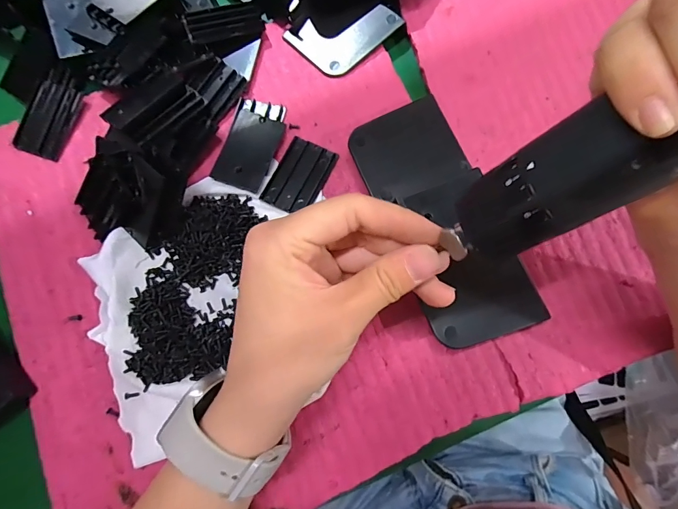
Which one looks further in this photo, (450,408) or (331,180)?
(331,180)

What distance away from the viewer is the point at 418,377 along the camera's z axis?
9.99 inches

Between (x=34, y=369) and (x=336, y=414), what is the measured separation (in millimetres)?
196

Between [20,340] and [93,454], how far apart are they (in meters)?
0.088

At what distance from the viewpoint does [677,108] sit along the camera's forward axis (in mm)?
97

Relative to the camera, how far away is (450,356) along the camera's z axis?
0.841 ft

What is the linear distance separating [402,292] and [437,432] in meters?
0.120

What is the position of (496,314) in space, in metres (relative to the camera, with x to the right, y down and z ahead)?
(0.097, 0.037, 0.243)

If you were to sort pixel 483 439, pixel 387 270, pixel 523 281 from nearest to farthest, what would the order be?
pixel 387 270
pixel 523 281
pixel 483 439

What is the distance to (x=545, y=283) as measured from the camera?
261mm

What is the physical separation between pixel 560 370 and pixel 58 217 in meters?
0.351

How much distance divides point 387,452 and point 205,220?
0.188m

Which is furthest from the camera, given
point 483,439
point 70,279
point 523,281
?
point 483,439

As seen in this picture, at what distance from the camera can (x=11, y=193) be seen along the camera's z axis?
0.288 metres

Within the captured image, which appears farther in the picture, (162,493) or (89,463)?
(89,463)

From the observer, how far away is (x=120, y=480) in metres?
0.250

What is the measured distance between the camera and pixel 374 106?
29.2cm

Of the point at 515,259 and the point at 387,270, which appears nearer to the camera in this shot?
the point at 387,270

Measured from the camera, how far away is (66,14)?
0.964 ft

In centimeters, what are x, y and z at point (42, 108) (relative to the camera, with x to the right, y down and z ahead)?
(-21.4, -10.6, 29.3)

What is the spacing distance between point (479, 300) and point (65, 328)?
267 mm

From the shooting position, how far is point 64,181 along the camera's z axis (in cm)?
28.8

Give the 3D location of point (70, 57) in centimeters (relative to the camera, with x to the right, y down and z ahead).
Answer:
(-19.2, -14.1, 28.8)
